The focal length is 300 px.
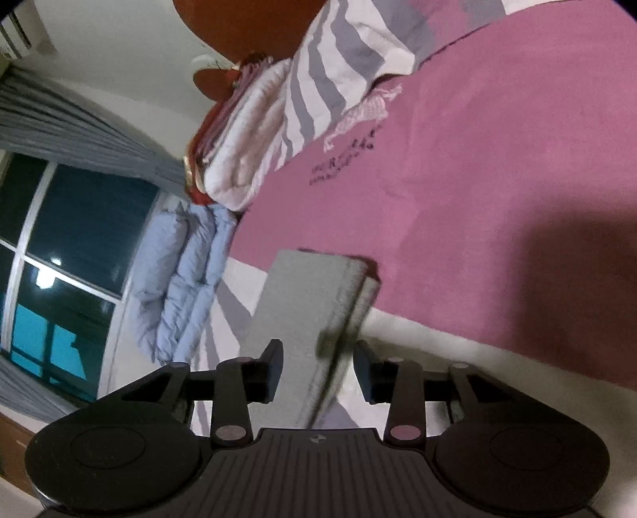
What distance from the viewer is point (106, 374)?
1474 mm

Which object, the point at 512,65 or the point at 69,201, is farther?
the point at 69,201

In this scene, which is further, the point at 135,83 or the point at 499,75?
the point at 135,83

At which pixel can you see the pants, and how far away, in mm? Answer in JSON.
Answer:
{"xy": [314, 295], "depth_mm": 194}

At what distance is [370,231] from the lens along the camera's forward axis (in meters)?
0.210

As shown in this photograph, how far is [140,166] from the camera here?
4.665 feet

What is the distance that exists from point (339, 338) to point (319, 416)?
0.053 meters

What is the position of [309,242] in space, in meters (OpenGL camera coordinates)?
(-0.010, 0.034, -0.305)

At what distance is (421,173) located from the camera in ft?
0.592

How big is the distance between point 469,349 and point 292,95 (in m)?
0.553

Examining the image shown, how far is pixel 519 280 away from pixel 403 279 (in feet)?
0.236

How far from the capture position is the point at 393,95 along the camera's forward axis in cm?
26.3

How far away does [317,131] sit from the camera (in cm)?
46.4

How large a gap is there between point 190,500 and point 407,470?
3.9 centimetres

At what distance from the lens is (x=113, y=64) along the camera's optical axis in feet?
3.306

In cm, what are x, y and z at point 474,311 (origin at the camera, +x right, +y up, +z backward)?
(6.5, -1.5, -11.2)

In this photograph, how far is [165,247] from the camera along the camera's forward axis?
2.537 feet

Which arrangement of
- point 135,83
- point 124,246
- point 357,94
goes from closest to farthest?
point 357,94 < point 135,83 < point 124,246
